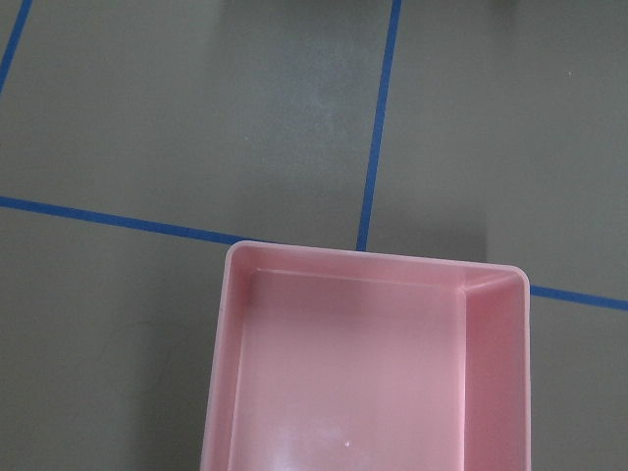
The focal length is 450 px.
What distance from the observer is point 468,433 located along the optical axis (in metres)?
0.43

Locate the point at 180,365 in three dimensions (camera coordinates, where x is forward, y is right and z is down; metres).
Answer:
(0.435, -0.130, 0.126)

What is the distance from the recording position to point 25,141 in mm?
465

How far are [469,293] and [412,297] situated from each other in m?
0.06

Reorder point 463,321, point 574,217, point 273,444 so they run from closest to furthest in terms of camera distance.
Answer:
1. point 273,444
2. point 463,321
3. point 574,217

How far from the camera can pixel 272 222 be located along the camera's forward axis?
46.7cm

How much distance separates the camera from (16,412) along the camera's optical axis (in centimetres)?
41.8

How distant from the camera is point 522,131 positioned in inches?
19.92

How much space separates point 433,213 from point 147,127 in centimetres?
31.4

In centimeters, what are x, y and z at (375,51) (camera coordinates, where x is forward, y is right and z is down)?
(51.1, 6.8, -20.6)

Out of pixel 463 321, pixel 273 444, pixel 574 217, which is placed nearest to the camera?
pixel 273 444

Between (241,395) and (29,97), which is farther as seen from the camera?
(29,97)

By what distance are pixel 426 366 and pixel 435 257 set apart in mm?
110

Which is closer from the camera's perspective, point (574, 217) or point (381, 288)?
point (381, 288)

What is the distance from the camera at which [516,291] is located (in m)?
0.38

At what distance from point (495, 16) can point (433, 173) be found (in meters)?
0.21

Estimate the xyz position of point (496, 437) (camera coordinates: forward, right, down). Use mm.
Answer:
(389, 155, 174)

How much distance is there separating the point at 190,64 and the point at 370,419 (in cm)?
41.2

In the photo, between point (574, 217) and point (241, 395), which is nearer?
point (241, 395)

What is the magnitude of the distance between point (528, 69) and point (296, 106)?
0.27 m

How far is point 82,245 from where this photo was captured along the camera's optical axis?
0.45 m

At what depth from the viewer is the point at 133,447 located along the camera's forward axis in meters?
0.42

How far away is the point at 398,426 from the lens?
17.16 inches
